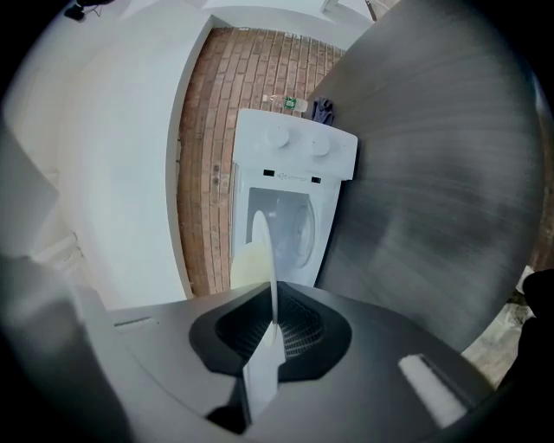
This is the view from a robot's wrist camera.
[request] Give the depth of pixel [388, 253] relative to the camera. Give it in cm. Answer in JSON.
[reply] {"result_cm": 17.2}
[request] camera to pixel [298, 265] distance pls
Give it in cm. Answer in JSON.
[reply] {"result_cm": 41.6}
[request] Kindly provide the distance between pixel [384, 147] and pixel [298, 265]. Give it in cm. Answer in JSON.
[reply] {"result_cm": 38.8}
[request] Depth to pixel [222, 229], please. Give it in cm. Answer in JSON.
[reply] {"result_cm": 78.4}
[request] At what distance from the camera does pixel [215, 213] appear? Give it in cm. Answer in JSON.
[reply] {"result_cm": 74.5}
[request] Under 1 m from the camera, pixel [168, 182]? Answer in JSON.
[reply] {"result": true}
